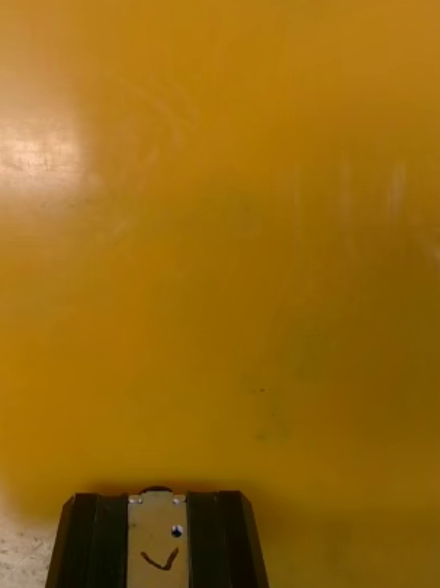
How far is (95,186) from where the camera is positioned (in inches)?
3.66

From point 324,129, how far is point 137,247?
0.120 ft

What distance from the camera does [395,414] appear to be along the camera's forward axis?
0.104 m

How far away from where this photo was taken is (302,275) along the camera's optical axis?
0.098m

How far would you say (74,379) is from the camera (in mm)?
99

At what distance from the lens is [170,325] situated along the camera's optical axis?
0.098 meters

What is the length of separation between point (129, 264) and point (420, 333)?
0.051 meters

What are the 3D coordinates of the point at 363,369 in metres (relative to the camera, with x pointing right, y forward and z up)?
(0.024, 0.102, -0.013)

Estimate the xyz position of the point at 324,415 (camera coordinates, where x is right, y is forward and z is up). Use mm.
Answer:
(18, 103, -21)

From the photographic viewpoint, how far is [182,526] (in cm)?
9.6

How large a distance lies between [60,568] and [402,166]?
0.270 ft

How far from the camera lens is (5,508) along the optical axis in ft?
0.338

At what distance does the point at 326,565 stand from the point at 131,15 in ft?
0.332

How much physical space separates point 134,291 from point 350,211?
3.9 centimetres

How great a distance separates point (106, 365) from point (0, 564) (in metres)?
0.043

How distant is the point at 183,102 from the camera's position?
0.091 metres

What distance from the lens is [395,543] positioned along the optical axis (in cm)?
10.8

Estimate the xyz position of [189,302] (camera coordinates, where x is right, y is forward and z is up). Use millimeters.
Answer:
(-5, 98, -1)
